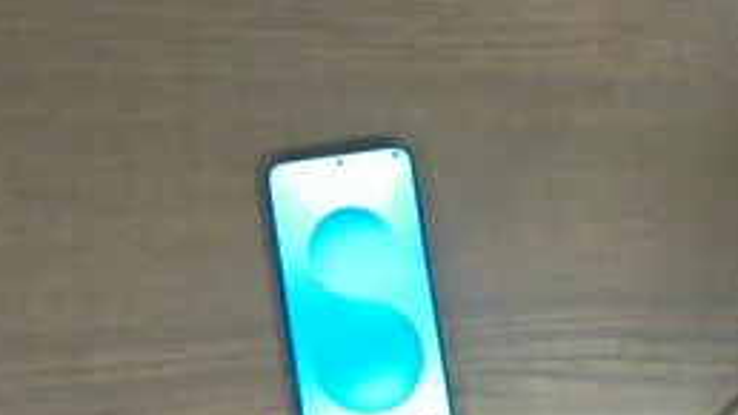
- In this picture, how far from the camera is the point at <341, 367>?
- Around 46 cm
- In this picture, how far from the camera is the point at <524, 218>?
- Around 49 cm
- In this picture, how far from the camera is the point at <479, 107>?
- Around 49 cm
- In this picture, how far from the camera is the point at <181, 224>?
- Around 47 cm
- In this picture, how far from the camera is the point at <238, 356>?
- Around 46 cm
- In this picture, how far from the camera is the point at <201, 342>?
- Around 46 cm
